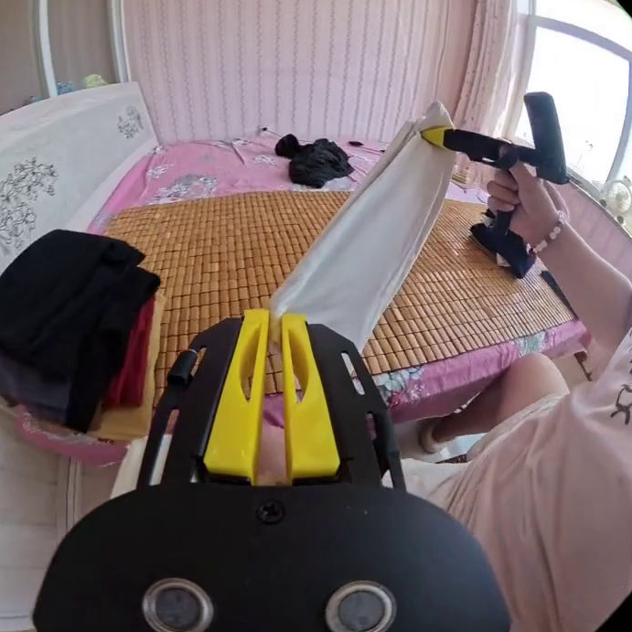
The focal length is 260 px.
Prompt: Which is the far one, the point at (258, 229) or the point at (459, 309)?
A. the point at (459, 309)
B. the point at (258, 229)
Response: B

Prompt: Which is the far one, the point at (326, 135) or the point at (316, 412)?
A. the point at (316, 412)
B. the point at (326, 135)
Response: B

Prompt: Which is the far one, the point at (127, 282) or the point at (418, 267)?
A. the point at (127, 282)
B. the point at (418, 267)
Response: B

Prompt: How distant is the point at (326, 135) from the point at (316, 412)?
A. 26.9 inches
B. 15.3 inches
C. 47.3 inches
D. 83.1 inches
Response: D

